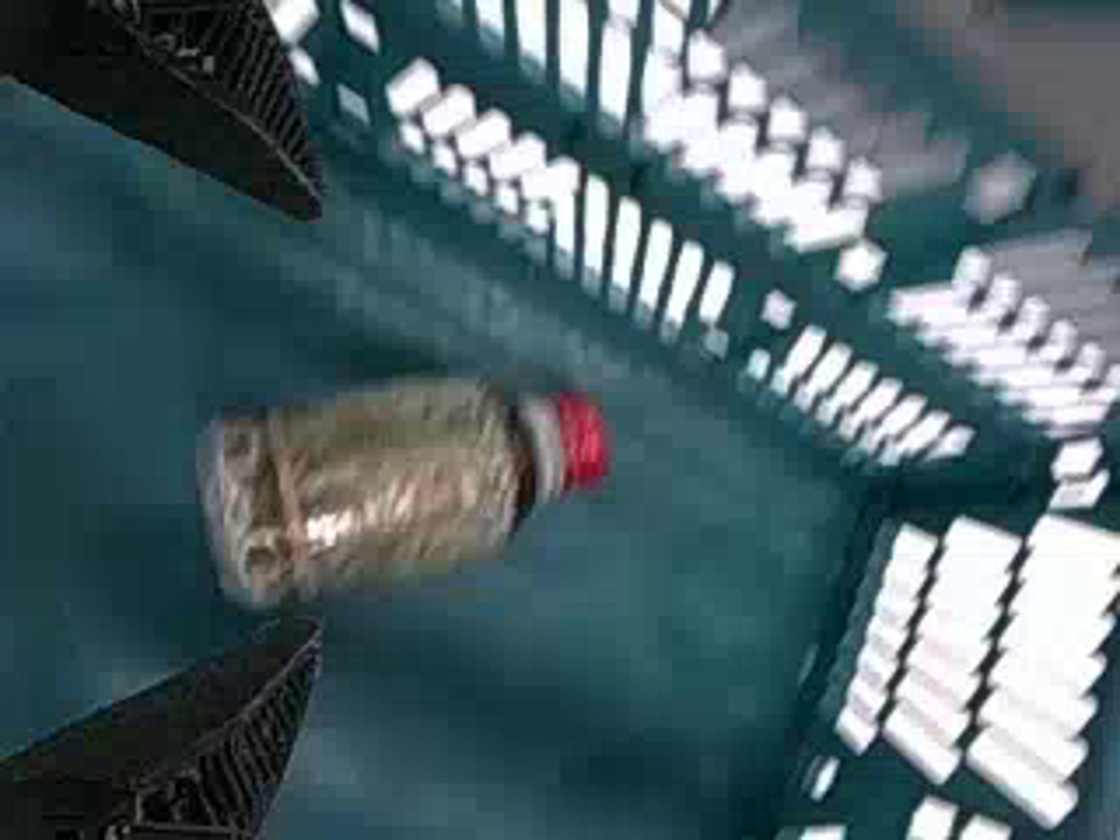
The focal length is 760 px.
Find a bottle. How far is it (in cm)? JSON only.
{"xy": [376, 488], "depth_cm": 24.2}
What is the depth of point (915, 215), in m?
0.208
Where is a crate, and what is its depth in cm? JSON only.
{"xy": [586, 691], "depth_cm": 32.4}
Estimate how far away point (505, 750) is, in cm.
30.9
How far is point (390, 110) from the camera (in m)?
0.270
